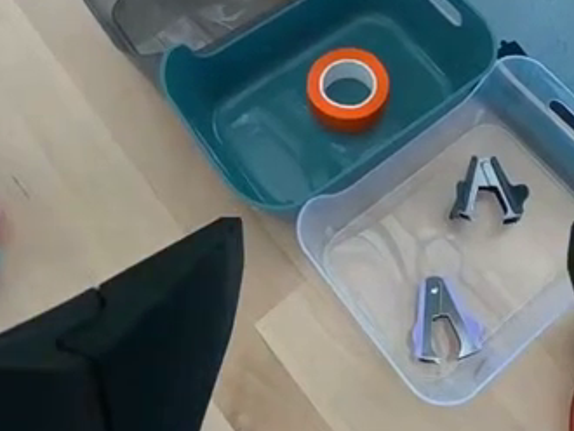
Input: Between saying the purple staple remover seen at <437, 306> is on the photo's right and saying it is on the photo's left, which is the mistake, the second or the first?
Output: the second
Input: With the gripper at the image centre, which of its sides is less likely to bump the teal bin seen at <390, 11>, right or left?
Output: left
Input: Suppose the orange tape roll leans over sideways onto the purple staple remover. Which side of the orange tape roll should be propped, left or right, camera's view?
Output: right
